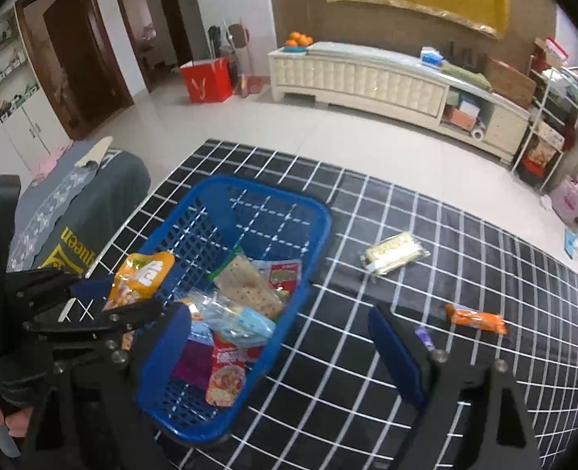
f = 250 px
Okay, the surface at (x=265, y=77) versus the surface at (x=377, y=399): which one's closer to the camera?
Answer:
The surface at (x=377, y=399)
closer one? the surface at (x=338, y=244) / the surface at (x=445, y=160)
Answer:
The surface at (x=338, y=244)
Which is closer to where the photo was taken from, the surface at (x=449, y=241) or the surface at (x=376, y=389)?
Answer:
The surface at (x=376, y=389)
